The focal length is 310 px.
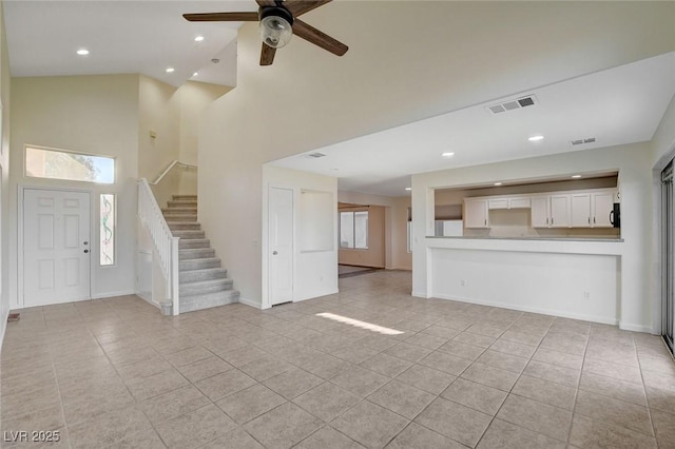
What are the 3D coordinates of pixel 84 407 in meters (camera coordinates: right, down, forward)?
(-2.00, 1.45, 2.49)

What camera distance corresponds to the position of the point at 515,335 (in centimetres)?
406

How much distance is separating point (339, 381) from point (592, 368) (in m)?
2.53

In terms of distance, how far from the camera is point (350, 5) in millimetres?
4027

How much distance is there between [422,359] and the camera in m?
3.33

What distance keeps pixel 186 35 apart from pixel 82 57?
185 cm

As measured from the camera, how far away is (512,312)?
5.15 m

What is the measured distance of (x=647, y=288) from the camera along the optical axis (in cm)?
414

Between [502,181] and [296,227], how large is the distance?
3.84 m

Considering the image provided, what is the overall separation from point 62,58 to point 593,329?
942 cm

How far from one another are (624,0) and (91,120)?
8.19 metres

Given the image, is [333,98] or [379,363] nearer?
[379,363]

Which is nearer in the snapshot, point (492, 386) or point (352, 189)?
point (492, 386)

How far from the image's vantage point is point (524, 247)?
5133mm

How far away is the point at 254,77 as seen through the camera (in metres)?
5.72

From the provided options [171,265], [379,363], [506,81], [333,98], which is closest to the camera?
[506,81]

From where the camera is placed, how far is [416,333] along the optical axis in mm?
4160

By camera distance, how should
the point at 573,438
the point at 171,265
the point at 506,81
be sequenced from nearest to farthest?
the point at 573,438, the point at 506,81, the point at 171,265

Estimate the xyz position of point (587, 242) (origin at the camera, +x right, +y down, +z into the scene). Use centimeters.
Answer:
(366, 27, 458)

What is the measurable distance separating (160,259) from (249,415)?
4.02 meters

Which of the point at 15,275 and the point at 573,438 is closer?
the point at 573,438

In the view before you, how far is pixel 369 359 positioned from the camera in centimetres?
334

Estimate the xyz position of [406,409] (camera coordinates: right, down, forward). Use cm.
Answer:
(53, 143, 243)
